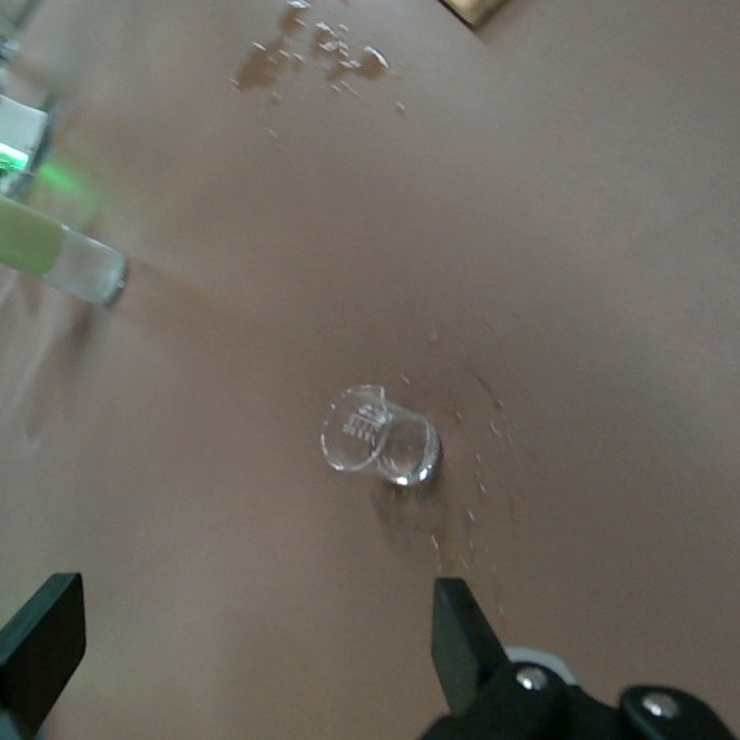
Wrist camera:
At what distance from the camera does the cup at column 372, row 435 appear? 39.6 centimeters
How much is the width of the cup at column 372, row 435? 4.7 centimeters
